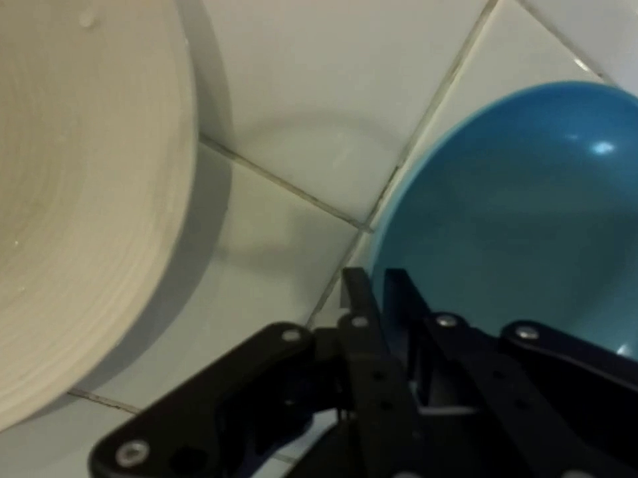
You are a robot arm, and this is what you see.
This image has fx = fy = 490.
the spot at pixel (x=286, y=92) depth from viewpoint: 18.5 cm.
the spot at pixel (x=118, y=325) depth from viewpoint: 15.9 cm.
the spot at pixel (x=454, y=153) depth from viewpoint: 20.1 cm.
